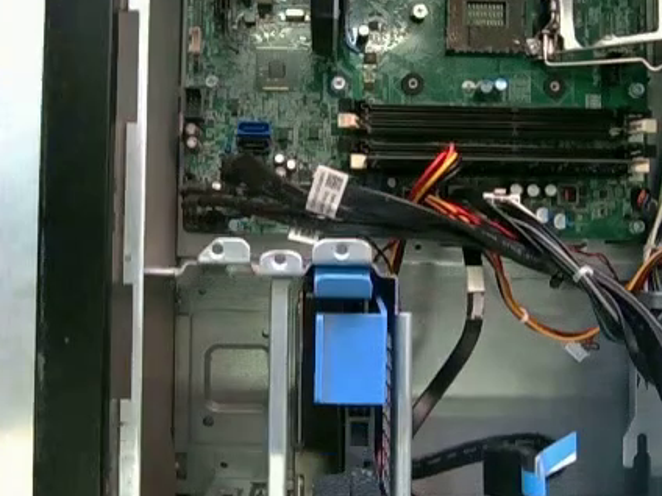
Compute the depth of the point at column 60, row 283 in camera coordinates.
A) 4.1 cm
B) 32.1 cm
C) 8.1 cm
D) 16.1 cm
D
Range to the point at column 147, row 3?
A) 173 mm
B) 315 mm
A
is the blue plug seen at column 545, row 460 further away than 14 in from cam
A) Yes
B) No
B
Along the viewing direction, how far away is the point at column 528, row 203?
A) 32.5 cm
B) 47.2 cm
A
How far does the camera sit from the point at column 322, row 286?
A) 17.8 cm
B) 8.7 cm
A
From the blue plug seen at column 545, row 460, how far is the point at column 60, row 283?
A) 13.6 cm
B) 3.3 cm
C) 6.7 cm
A
